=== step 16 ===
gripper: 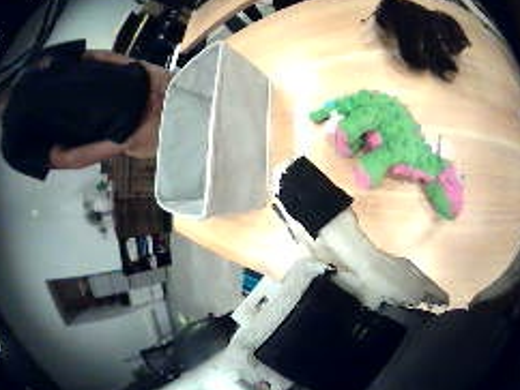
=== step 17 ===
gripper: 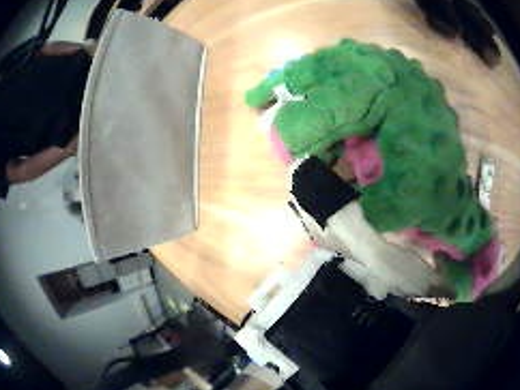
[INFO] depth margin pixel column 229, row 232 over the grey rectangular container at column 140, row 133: 71 millimetres
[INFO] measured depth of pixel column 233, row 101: 188 millimetres
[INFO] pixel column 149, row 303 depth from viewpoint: 2681 millimetres
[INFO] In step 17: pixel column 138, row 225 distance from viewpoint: 173 millimetres
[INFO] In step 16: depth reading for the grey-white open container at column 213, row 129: 232 millimetres
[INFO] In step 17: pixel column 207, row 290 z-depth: 289 millimetres
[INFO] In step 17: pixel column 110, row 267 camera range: 1884 millimetres
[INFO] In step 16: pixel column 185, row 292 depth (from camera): 2241 millimetres
